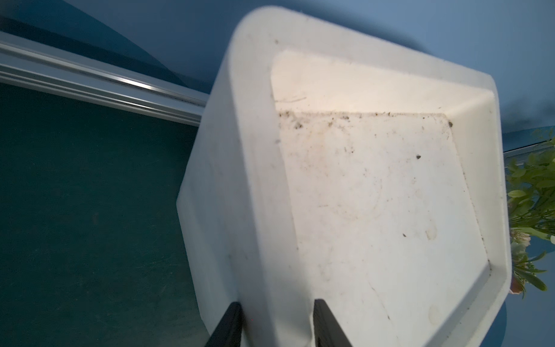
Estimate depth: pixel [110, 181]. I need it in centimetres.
The camera is 26.2 centimetres from pixel [110, 181].
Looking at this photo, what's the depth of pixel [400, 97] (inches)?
Around 5.4 inches.
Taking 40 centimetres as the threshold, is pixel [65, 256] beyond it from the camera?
No.
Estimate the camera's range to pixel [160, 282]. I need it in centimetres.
26.2 centimetres or so.
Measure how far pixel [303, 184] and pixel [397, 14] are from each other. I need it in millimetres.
roughly 210 millimetres
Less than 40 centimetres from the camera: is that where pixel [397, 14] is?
Yes.
